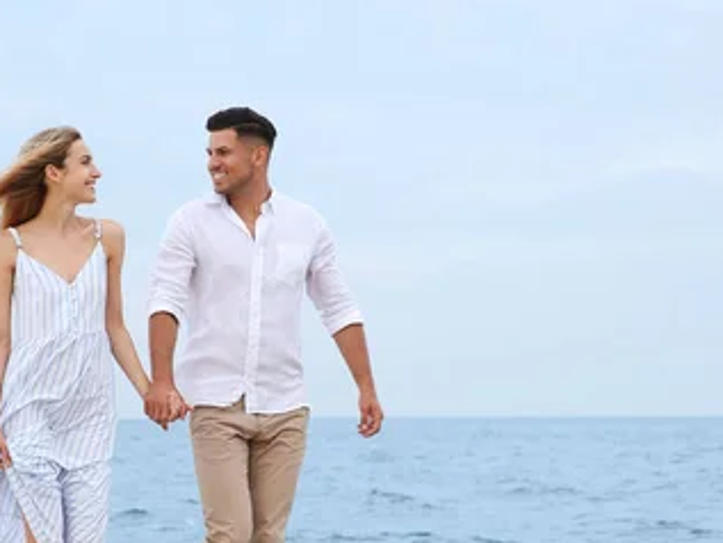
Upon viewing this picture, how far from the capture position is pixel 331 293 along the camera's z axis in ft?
21.0

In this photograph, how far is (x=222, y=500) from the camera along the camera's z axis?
5.93 m

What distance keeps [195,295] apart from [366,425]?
82 centimetres

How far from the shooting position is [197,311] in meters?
6.11

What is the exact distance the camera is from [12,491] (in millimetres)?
5972

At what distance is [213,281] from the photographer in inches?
239

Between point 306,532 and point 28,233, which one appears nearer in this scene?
point 28,233

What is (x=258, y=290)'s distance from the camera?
6.09 metres

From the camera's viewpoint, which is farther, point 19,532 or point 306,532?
point 306,532

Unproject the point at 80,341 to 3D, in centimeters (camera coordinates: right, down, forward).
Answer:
(-99, 25, 598)

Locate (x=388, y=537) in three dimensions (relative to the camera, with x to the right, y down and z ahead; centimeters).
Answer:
(36, 355, 2249)

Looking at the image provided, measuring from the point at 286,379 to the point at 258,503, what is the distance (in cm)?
46

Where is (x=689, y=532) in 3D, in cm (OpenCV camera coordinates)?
(464, 369, 2377)

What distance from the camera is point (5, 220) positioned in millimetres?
6100

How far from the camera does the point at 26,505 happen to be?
5893 millimetres

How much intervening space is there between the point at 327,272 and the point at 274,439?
692mm

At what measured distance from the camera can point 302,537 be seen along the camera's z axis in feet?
74.3

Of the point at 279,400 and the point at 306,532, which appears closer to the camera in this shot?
the point at 279,400

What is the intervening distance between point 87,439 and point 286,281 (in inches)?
35.7

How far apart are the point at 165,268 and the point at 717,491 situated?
1195 inches

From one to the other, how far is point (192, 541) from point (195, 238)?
15176 millimetres
